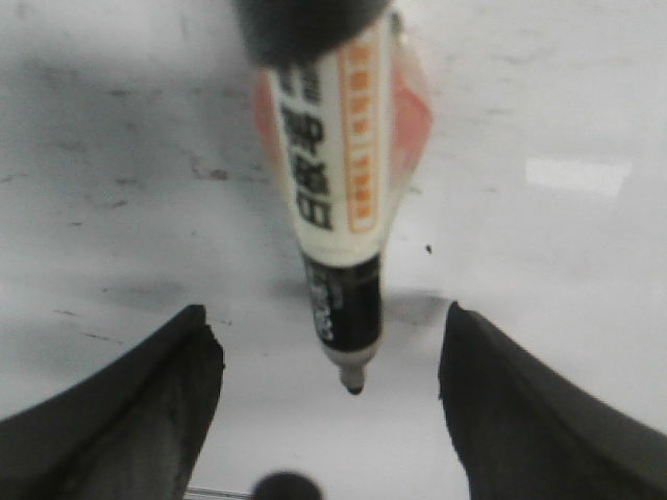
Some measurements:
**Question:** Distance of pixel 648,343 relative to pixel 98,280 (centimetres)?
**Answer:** It's about 15.6 centimetres.

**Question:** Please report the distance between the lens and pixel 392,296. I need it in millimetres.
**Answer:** Approximately 140 millimetres.

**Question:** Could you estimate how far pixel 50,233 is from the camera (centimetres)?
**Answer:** That's 13.5 centimetres.

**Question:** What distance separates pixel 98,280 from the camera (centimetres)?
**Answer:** I'd say 14.9 centimetres.

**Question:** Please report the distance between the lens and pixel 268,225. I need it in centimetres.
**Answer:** I'd estimate 12.3 centimetres.

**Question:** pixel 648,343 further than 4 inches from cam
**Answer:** Yep

